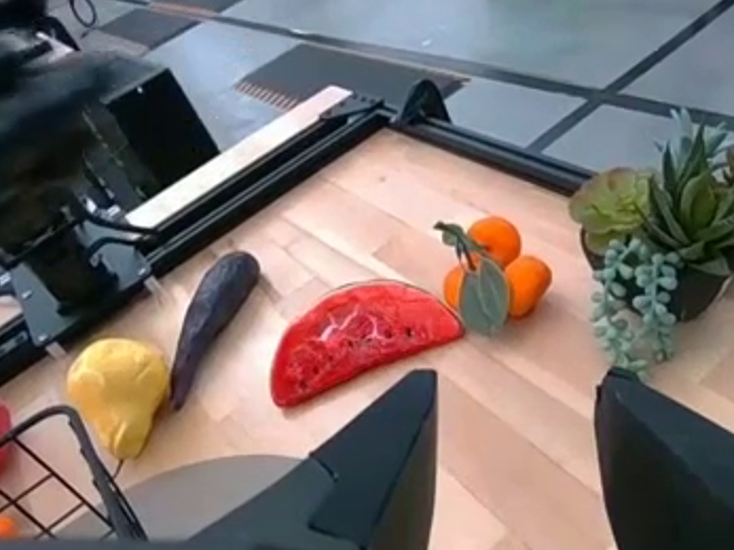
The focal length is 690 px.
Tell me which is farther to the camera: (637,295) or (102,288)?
(102,288)

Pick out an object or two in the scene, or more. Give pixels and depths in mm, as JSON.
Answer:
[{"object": "watermelon slice", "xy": [367, 335], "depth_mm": 513}]

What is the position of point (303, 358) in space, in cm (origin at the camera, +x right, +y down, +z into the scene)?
(-4.5, 6.3, 52.1)

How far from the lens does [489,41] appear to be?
316.2cm

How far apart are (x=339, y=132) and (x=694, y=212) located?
52.0 centimetres

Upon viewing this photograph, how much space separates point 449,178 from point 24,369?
464mm

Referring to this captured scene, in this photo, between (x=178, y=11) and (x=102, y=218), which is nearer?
(x=102, y=218)

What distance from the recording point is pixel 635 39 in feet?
8.738

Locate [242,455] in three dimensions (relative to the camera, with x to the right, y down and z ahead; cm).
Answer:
(-8.9, 13.2, 51.0)

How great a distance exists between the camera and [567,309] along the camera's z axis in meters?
0.487

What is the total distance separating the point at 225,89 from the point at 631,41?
2235 mm

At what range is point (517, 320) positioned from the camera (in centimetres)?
50.1

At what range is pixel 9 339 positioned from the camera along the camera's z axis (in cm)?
76.3

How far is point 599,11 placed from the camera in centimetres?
297.7

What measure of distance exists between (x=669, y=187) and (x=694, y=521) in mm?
369

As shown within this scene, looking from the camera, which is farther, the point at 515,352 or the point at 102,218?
the point at 102,218

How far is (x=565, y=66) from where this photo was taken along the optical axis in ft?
8.837

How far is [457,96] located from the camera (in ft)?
9.336
